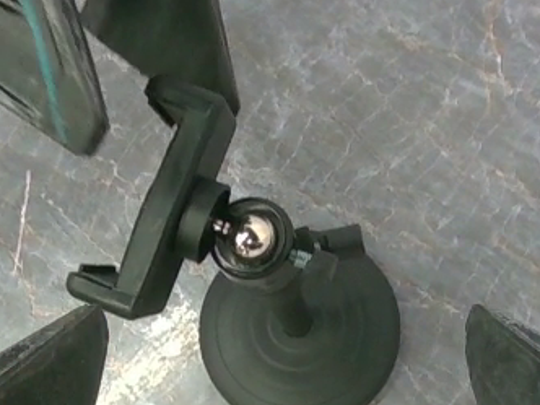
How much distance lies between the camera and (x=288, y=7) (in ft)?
1.44

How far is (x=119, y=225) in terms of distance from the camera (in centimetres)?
39.5

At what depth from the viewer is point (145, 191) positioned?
401mm

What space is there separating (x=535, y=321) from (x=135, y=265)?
250 millimetres

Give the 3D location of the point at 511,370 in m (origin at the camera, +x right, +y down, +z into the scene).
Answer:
(0.045, 0.031, 0.116)

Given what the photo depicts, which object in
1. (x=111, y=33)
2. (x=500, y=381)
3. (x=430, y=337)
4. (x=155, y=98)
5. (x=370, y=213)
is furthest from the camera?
(x=370, y=213)

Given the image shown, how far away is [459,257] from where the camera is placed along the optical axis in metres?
0.36

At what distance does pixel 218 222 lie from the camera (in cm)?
20.0

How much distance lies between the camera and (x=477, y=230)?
0.37 metres

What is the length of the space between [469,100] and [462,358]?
6.37 inches

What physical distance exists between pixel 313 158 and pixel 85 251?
0.15 metres

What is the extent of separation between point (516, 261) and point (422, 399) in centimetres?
9.7

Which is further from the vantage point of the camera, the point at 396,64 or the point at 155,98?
the point at 396,64

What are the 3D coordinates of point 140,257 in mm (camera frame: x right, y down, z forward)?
(-38, 17, 189)

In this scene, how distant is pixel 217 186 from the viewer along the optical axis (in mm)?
198

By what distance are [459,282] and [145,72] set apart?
21.5 centimetres

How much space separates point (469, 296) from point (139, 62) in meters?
0.22

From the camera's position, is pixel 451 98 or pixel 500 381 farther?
pixel 451 98

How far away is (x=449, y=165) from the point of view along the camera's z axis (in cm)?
38.5

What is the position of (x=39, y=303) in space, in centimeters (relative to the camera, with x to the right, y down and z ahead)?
(-13.8, 6.1, 38.3)

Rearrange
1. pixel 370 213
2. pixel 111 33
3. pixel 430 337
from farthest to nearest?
pixel 370 213 > pixel 430 337 > pixel 111 33

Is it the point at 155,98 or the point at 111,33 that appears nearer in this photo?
the point at 155,98

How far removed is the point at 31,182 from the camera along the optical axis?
413 millimetres
